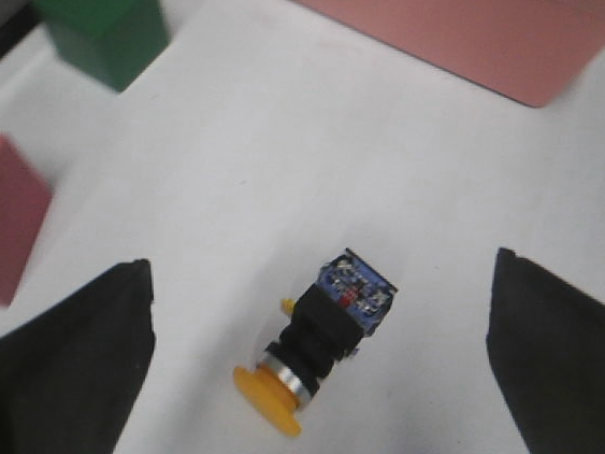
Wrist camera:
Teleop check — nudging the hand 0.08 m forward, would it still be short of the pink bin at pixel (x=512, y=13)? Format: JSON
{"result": true}

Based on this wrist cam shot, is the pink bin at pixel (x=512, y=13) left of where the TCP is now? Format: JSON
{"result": false}

